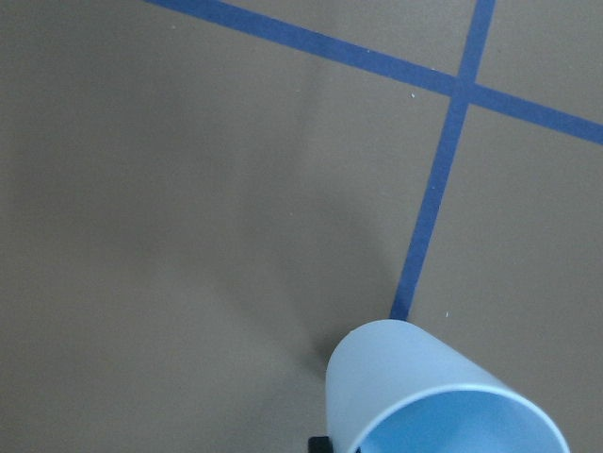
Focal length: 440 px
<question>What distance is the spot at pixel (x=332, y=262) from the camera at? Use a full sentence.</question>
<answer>The distance between the lens and the spot at pixel (x=332, y=262) is 22.1cm.</answer>
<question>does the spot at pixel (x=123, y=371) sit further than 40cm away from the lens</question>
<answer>No.</answer>
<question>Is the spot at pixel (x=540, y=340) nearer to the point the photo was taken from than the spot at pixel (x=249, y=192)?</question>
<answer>No.</answer>
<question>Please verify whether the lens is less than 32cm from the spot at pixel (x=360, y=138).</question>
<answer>Yes.</answer>
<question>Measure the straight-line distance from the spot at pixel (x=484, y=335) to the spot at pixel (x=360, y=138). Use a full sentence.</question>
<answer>The real-world distance between the spot at pixel (x=484, y=335) and the spot at pixel (x=360, y=138) is approximately 12.7cm.</answer>
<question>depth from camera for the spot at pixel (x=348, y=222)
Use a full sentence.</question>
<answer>Looking through the camera, the spot at pixel (x=348, y=222) is about 21.9cm away.</answer>
